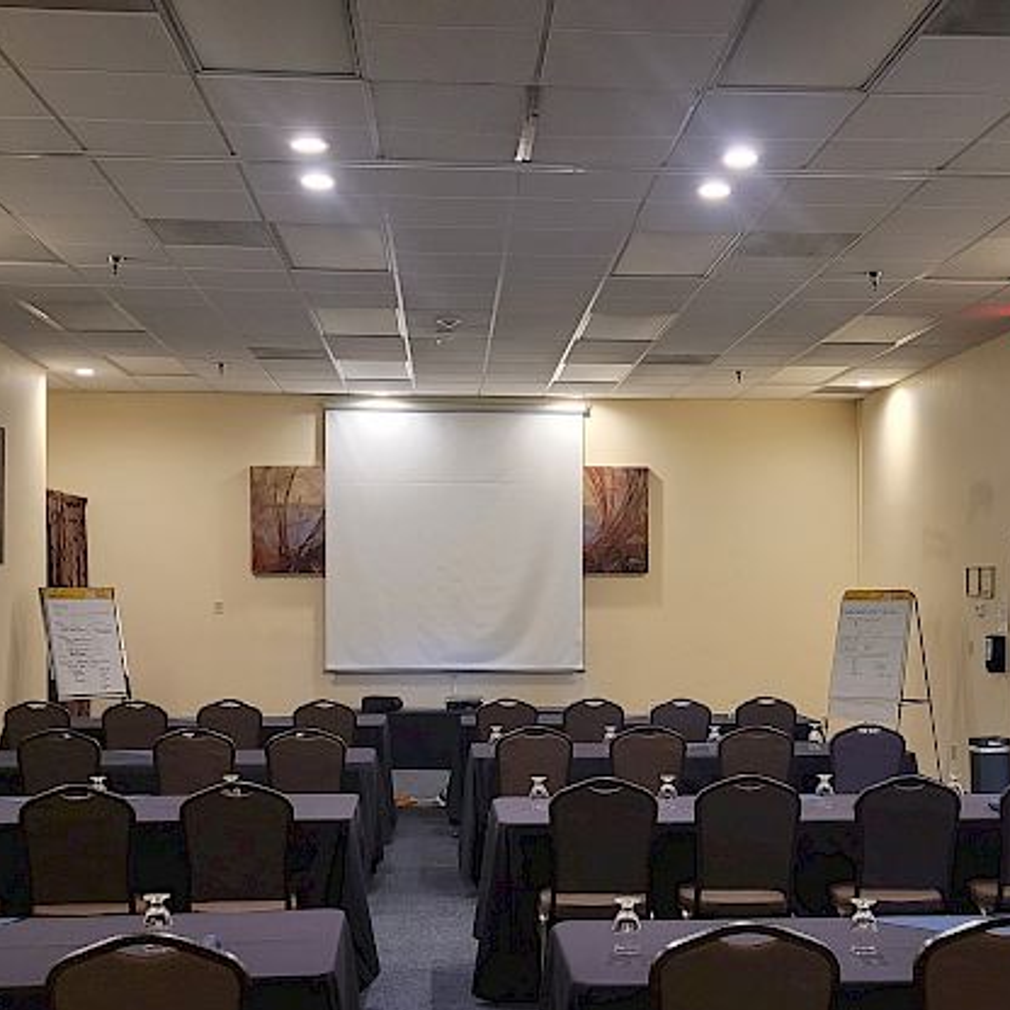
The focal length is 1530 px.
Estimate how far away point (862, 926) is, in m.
4.45
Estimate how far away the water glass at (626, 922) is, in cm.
438.7
